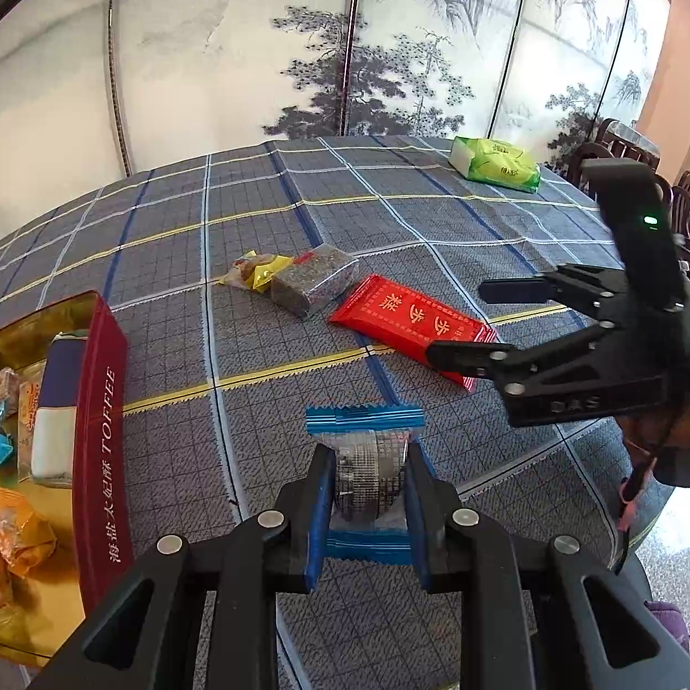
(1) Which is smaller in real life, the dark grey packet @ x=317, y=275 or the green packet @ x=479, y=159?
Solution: dark grey packet
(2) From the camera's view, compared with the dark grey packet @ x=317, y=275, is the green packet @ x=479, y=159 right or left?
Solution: right
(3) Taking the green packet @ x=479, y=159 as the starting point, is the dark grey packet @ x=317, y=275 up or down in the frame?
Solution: down
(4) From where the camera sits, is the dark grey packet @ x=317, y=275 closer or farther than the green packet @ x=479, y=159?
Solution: closer
